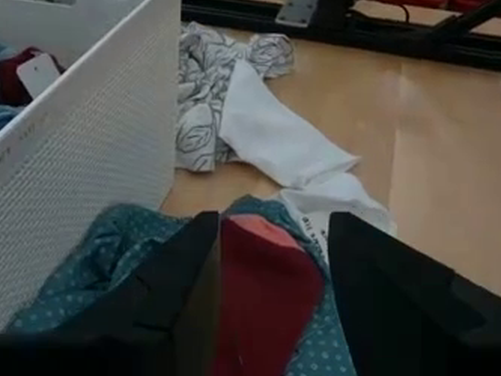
Would someone who claims the teal garment seen at (x=130, y=229) lies right of the image centre be mistaken?
=> Yes.
With x increasing rightward, is the step dx from the image centre to the teal garment seen at (x=130, y=229) positive?
=> No.
